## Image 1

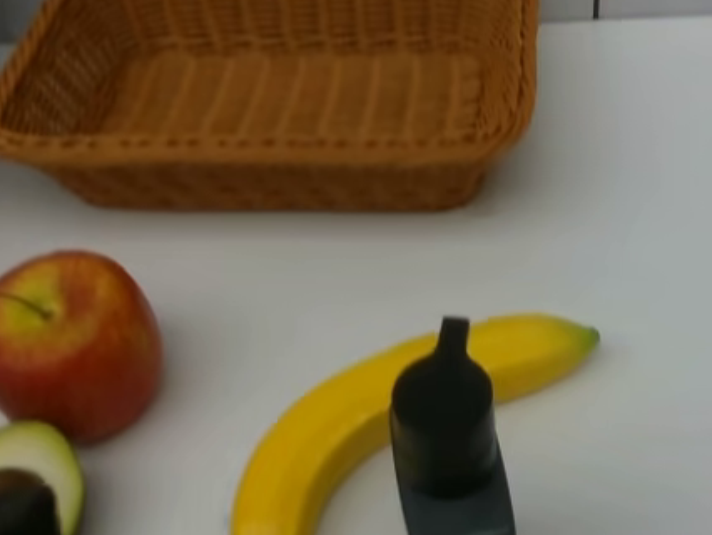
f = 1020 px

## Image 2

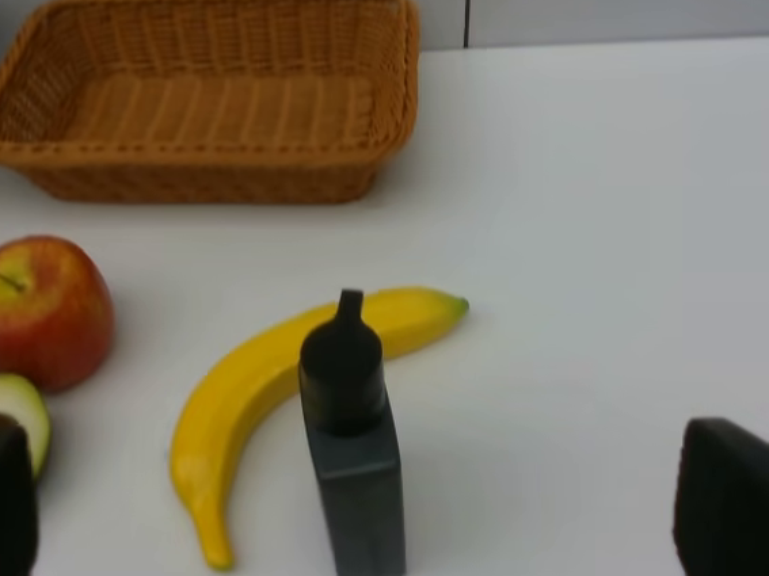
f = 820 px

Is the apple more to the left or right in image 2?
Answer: left
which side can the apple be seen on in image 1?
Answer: left
